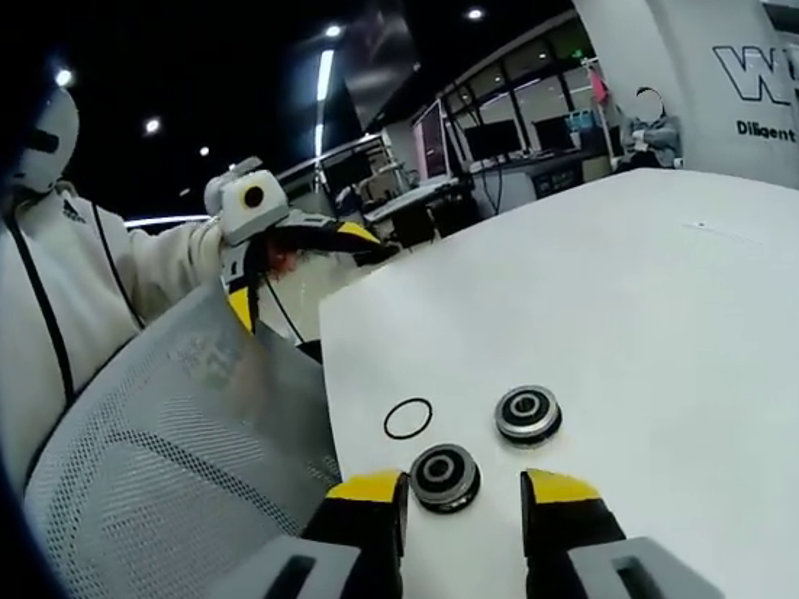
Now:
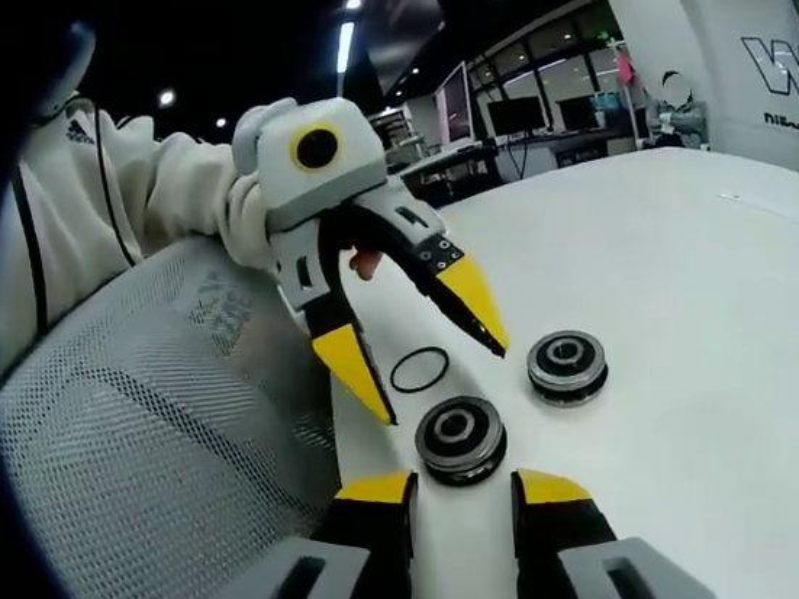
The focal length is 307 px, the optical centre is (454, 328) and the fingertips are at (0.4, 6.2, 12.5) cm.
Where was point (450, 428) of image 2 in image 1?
[435, 470]
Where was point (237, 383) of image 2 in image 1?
[246, 433]
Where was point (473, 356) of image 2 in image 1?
[452, 404]
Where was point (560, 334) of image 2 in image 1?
[522, 389]
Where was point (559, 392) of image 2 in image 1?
[522, 438]
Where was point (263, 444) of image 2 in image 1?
[275, 484]
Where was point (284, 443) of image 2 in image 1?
[292, 480]
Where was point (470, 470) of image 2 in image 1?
[453, 501]
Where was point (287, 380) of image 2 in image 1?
[289, 426]
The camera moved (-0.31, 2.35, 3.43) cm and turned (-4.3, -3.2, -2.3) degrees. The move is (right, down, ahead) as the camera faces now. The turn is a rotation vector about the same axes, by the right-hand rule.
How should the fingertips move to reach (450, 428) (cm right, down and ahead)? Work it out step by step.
Same point in image 1: (435, 470)
Lens distortion: too large to triangulate
Depth by eye ≈ 13.6 cm
Right of the camera ≈ -0.2 cm
Down from the camera ≈ 4.6 cm
From the fingertips = (right, down, depth) − fingertips = (-0.2, 4.6, 13.6) − (0.4, 6.2, 12.5) = (-0.6, -1.6, 1.1) cm
If I closed now, would that point be between the fingertips? maybe
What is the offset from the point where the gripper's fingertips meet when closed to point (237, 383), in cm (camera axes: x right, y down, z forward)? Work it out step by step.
Same point in image 1: (246, 433)
Lens distortion: too large to triangulate
Depth by eye ≈ 17.3 cm
Right of the camera ≈ -15.2 cm
Down from the camera ≈ 3.9 cm
From the fingertips = (right, down, depth) − fingertips = (-15.2, 3.9, 17.3) − (0.4, 6.2, 12.5) = (-15.6, -2.3, 4.8) cm
If I closed now, would that point be between the fingertips? no
